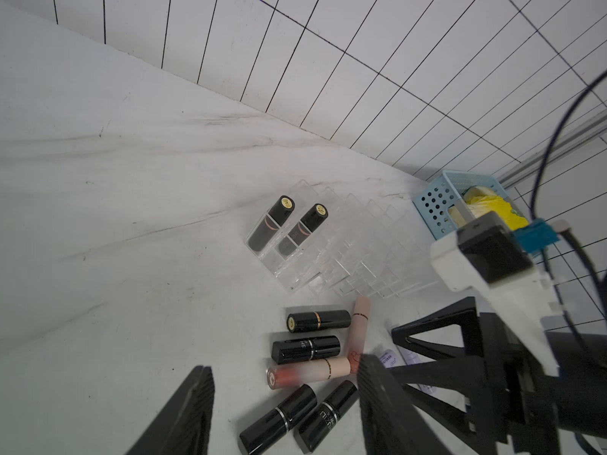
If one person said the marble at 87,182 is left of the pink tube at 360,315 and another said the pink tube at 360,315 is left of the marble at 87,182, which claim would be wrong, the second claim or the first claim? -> the second claim
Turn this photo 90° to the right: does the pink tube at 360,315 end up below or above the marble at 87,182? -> below
